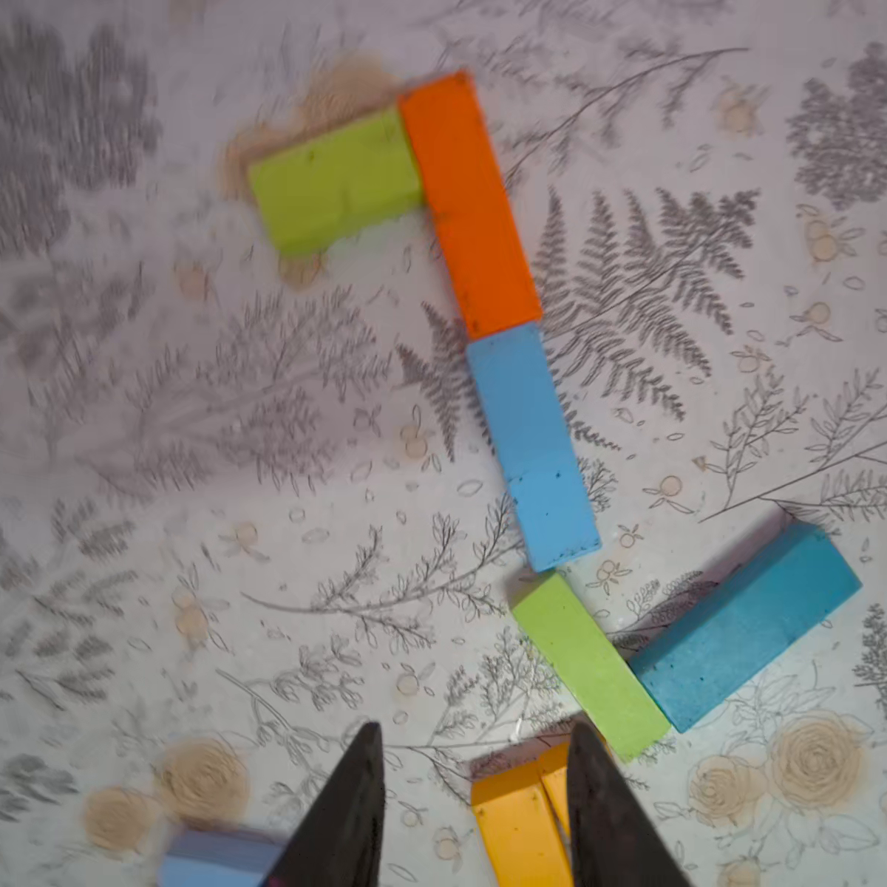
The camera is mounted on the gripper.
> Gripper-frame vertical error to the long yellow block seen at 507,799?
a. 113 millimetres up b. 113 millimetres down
b
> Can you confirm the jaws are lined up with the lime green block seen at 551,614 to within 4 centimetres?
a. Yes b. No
b
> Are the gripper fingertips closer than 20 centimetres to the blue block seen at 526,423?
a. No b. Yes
b
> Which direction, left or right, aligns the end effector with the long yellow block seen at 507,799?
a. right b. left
a
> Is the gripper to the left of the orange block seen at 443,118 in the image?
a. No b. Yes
a
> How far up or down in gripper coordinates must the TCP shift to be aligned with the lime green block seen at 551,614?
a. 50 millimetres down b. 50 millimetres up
a
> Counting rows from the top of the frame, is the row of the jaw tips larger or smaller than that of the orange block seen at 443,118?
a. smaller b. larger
b
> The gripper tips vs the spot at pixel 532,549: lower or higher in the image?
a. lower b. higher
a
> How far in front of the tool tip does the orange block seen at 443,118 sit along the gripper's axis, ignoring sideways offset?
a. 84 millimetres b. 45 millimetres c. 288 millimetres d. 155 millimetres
d
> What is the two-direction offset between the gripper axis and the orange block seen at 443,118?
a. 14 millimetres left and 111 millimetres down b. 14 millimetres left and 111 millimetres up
b
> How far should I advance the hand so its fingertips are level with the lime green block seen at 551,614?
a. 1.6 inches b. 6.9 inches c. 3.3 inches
c
